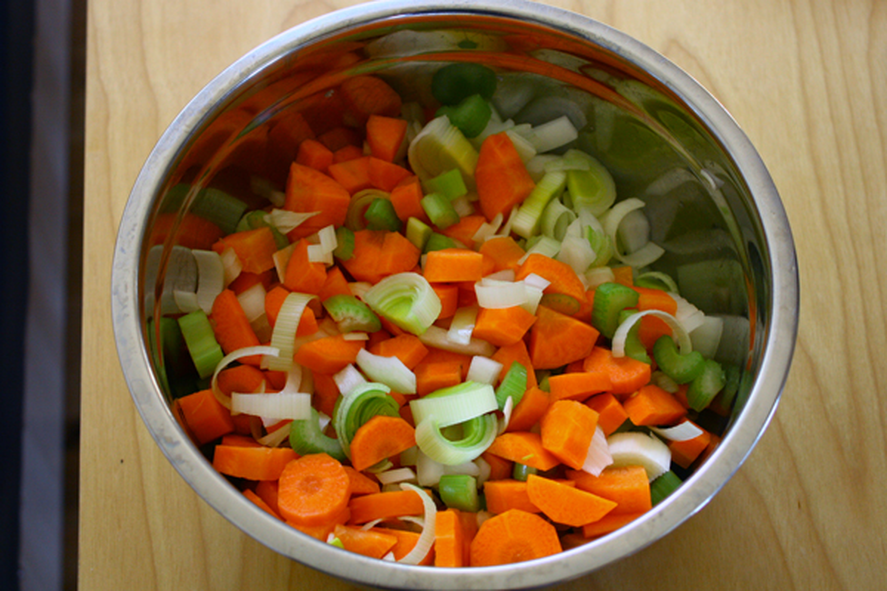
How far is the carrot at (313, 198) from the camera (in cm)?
63.6
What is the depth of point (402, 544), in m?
0.589
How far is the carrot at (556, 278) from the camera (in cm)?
62.7
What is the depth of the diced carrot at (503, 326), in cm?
61.8
